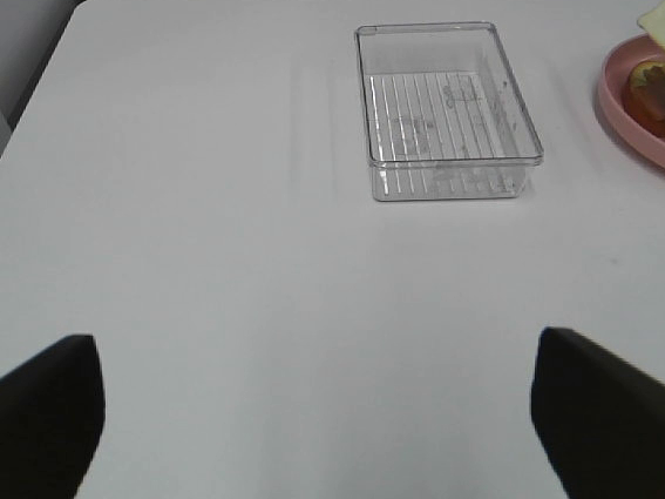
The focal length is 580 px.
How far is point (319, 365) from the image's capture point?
15.17 inches

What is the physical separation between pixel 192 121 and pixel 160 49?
0.414 ft

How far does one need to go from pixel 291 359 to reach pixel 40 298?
0.188 m

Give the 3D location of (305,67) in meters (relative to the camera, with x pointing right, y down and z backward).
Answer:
(-0.028, -0.187, -0.586)

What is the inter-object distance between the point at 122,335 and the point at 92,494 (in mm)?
102

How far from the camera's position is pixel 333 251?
44.3 centimetres

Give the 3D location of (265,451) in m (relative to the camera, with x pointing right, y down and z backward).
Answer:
(-0.040, 0.120, -0.352)

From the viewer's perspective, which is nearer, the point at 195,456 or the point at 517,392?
the point at 195,456

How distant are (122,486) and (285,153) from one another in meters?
0.290

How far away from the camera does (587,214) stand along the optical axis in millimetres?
470

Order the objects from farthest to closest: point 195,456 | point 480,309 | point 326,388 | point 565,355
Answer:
point 480,309 → point 326,388 → point 195,456 → point 565,355

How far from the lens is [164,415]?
0.364 metres

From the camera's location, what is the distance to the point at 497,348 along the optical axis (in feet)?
1.300

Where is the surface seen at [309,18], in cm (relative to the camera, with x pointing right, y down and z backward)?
(-2.6, -26.1, -64.3)

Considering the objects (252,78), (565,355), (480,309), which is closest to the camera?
(565,355)

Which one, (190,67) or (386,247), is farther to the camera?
(190,67)

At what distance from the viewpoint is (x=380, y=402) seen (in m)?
0.371

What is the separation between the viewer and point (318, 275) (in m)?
0.430

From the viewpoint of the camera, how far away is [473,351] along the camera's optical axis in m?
0.394

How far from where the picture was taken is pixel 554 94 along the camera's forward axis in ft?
1.850

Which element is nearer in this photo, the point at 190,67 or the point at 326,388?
the point at 326,388

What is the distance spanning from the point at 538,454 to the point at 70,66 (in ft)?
1.795

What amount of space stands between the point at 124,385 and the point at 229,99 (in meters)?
0.296
